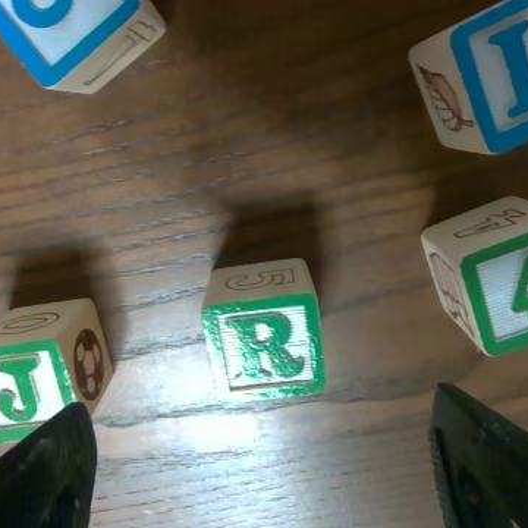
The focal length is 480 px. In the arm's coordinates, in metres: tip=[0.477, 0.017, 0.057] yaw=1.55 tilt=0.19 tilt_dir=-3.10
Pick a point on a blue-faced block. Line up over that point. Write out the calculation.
Blue-faced block: at (75, 38)
Going straight down, the gripper lands at: (250, 363)
Offset right in the picture ≈ -0.039 m
Offset up in the picture ≈ 0.079 m
Picture right, in the arm's axes = (cos(yaw), sin(yaw)) = (cos(1.55), sin(1.55)) = (0.021, 1.000)
Picture up, in the arm's axes = (-sin(yaw), cos(yaw)) = (-1.000, 0.021)
Move = offset right × picture right + offset up × picture up = -0.039 × (0.021, 1.000) + 0.079 × (-1.000, 0.021) = (-0.080, -0.037) m
Target = tip + move = (0.477, 0.017) + (-0.080, -0.037) = (0.397, -0.020) m
Distance to move = √((-0.080)² + (-0.037)²) = 0.088 m
Lined up before moving (within 0.02 m)? 0.088 ≥ 0.02, so no
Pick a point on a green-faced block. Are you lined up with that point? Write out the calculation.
Green-faced block: at (261, 317)
Going straight down, the gripper lands at: (250, 363)
Offset right in the picture ≈ 0.003 m
Offset up in the picture ≈ 0.013 m
Picture right, in the arm's axes = (cos(yaw), sin(yaw)) = (cos(1.55), sin(1.55)) = (0.021, 1.000)
Picture up, in the arm's axes = (-sin(yaw), cos(yaw)) = (-1.000, 0.021)
Move = offset right × picture right + offset up × picture up = 0.003 × (0.021, 1.000) + 0.013 × (-1.000, 0.021) = (-0.013, 0.003) m
Target = tip + move = (0.477, 0.017) + (-0.013, 0.003) = (0.464, 0.020) m
Distance to move = √((-0.013)² + 0.003²) = 0.013 m
Lined up (within 0.02 m)? 0.013 < 0.02, so yes
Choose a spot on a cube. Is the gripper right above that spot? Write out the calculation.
Cube: at (506, 254)
Going straight down, the gripper lands at: (250, 363)
Offset right in the picture ≈ 0.063 m
Offset up in the picture ≈ 0.030 m
Picture right, in the arm's axes = (cos(yaw), sin(yaw)) = (cos(1.55), sin(1.55)) = (0.021, 1.000)
Picture up, in the arm's axes = (-sin(yaw), cos(yaw)) = (-1.000, 0.021)
Move = offset right × picture right + offset up × picture up = 0.063 × (0.021, 1.000) + 0.030 × (-1.000, 0.021) = (-0.029, 0.064) m
Target = tip + move = (0.477, 0.017) + (-0.029, 0.064) = (0.448, 0.081) m
Distance to move = √((-0.029)² + 0.064²) = 0.070 m
Lined up (within 0.02 m)? 0.070 ≥ 0.02, so no
